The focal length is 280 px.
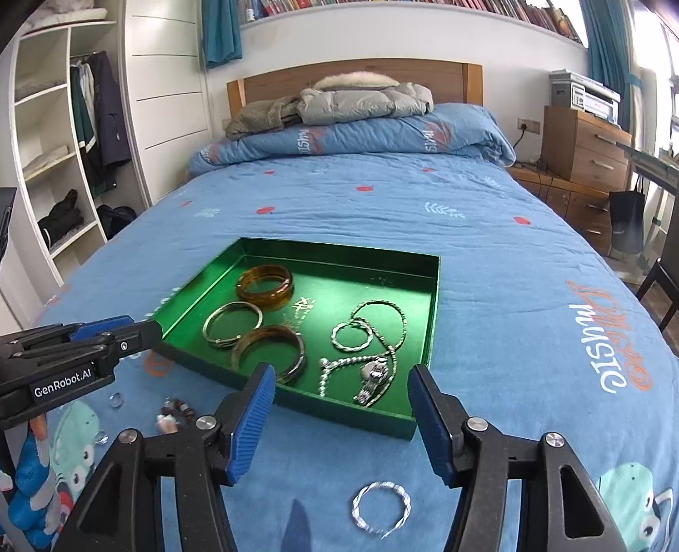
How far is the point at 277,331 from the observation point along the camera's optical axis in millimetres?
276

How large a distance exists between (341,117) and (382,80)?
0.362 metres

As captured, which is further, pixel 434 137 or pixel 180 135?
pixel 180 135

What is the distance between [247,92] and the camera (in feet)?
4.811

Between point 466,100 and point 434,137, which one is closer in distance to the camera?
point 434,137

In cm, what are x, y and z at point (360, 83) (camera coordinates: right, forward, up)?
(9.7, 110.7, 92.2)

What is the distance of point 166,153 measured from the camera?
130.6 cm

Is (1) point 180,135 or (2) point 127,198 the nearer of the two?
(2) point 127,198

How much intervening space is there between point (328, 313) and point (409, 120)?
1.099 meters

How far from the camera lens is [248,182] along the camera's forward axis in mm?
874

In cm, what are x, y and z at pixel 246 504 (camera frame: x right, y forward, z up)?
(-6.8, 14.3, -16.1)

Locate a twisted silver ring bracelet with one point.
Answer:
[381,509]

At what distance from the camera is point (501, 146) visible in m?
1.009

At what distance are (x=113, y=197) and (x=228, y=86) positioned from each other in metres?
1.001

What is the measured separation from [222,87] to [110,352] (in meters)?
2.052

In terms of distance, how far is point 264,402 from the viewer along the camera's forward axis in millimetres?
92

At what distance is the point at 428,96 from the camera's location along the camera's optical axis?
108.7 cm

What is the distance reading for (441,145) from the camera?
1.055m
